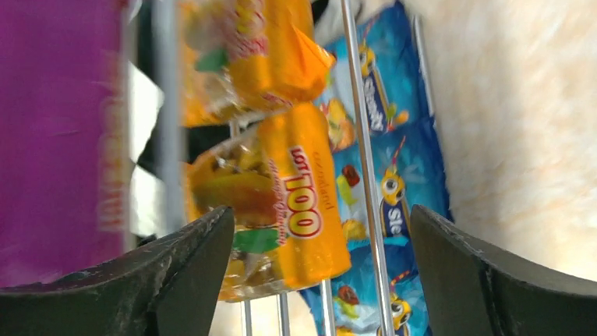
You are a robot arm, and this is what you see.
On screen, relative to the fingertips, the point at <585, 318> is lower.
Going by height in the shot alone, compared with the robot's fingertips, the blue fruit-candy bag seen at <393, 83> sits higher.
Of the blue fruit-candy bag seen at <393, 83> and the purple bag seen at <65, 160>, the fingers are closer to the purple bag.
